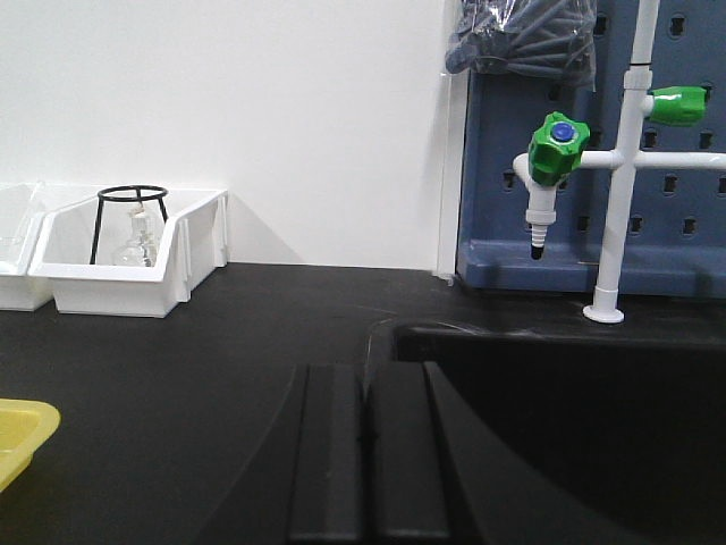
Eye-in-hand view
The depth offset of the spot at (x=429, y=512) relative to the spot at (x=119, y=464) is -33.4cm.
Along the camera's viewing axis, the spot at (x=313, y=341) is 60.3cm out.
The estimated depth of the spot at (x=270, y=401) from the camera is 49.0cm.
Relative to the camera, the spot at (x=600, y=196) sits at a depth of 75.5cm.
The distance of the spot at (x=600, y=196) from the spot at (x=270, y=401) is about 52.2cm.
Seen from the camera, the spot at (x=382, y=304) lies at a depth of 70.3cm.
